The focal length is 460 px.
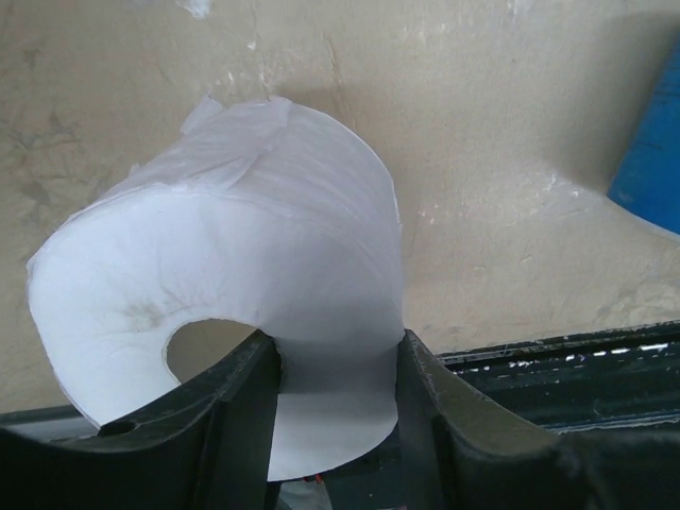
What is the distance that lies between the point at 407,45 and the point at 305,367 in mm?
195

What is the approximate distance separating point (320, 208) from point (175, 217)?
0.035 m

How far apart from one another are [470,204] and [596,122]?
8.5 centimetres

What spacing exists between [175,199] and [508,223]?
22.9 cm

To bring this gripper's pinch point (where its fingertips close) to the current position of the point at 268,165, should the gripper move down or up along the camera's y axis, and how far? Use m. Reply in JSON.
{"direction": "up", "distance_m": 0.049}

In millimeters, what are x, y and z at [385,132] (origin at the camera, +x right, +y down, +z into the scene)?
(27, -72, 270)

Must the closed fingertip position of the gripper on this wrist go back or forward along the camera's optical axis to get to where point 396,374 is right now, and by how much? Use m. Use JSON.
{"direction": "back", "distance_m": 0.018}

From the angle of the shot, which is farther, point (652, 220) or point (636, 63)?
point (636, 63)

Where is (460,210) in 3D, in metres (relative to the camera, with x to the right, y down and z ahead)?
(0.076, -0.028, 0.285)

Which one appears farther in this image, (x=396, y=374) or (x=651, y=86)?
(x=651, y=86)

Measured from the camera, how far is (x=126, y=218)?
4.42 inches

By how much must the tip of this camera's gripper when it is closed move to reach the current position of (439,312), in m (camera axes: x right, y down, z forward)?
(0.069, 0.015, 0.167)

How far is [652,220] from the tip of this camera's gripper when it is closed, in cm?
15.8

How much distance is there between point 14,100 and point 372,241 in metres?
0.271

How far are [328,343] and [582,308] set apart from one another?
9.60 inches

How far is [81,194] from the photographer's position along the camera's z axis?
302mm

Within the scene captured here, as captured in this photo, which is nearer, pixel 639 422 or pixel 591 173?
pixel 591 173

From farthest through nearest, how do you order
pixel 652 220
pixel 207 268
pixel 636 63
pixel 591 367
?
pixel 591 367
pixel 636 63
pixel 652 220
pixel 207 268

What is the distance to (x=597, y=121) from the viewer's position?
25.8 cm

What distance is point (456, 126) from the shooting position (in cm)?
26.6

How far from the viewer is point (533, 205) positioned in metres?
0.280

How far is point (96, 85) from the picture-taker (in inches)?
10.79

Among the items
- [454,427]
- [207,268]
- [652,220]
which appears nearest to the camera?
[454,427]

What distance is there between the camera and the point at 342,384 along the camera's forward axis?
137mm

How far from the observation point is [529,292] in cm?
30.3

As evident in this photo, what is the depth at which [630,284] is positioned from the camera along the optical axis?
29.4 cm

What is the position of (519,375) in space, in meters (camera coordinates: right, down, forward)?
(0.130, 0.088, 0.326)
